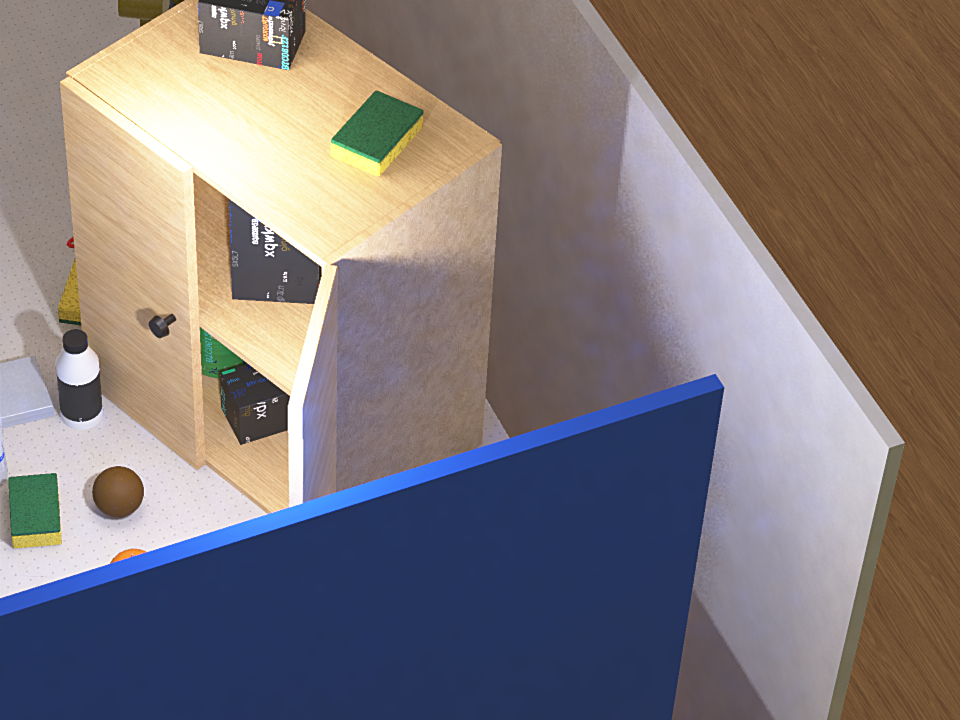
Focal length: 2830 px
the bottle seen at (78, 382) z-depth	3.44m
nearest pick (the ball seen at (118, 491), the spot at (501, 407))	the ball seen at (118, 491)
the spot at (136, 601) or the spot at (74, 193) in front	the spot at (136, 601)
